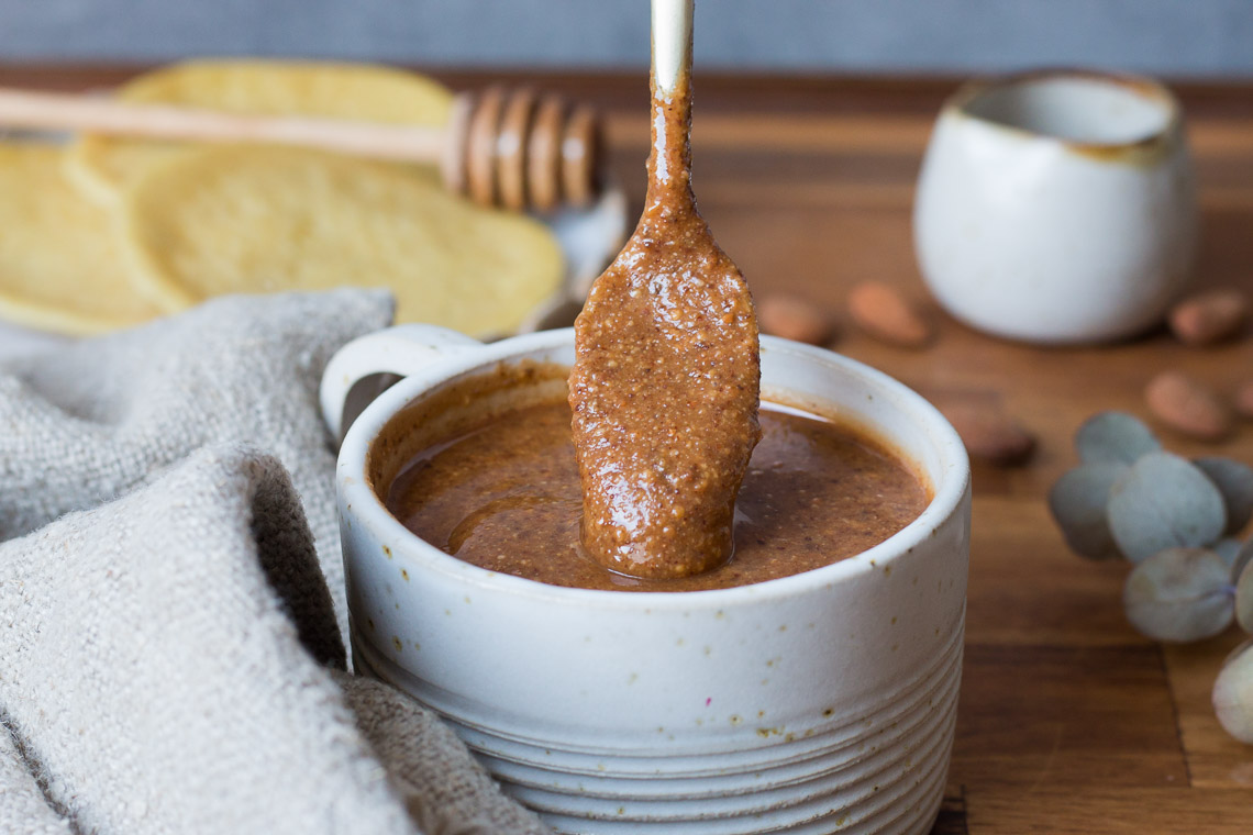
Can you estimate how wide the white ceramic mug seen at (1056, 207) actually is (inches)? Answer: The white ceramic mug seen at (1056, 207): about 3 in.
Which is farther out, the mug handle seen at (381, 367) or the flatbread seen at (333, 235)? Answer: Probably the flatbread.
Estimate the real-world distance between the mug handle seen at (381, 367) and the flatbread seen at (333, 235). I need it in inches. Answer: Approximately 8 in.
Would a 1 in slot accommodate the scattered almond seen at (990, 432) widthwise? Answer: Yes.
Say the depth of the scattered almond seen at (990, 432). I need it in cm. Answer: The camera is 45 cm from the scattered almond seen at (990, 432).
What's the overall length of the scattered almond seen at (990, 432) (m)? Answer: Probably 0.02 m.
